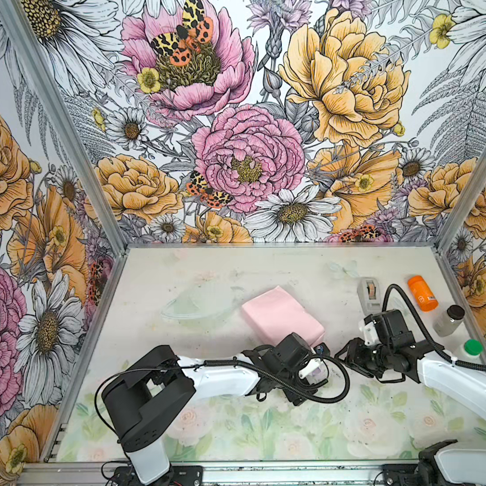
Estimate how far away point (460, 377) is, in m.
0.545
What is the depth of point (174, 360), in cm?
51.1
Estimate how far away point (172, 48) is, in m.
0.813
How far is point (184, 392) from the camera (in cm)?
46.3
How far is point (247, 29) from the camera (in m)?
0.787
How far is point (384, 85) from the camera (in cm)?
87.8
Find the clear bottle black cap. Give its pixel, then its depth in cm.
(455, 312), 92.3 cm
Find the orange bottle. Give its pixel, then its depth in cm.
(426, 300), 103.2 cm
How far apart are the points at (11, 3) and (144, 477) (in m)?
1.004
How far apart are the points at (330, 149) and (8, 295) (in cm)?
90.6
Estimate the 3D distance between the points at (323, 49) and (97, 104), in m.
0.604
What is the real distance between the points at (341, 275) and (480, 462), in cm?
69.5
